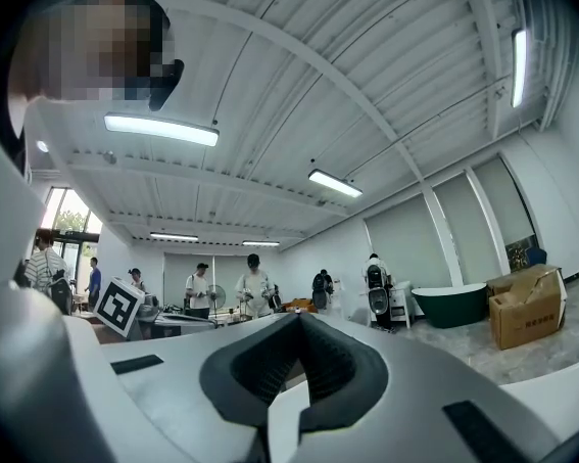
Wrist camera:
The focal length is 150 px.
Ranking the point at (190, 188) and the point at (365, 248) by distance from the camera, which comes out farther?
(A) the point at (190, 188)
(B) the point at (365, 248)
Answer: (B)
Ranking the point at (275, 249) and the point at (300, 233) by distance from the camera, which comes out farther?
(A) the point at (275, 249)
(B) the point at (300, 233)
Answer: (A)
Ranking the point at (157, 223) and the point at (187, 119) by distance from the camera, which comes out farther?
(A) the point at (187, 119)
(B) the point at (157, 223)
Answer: (B)
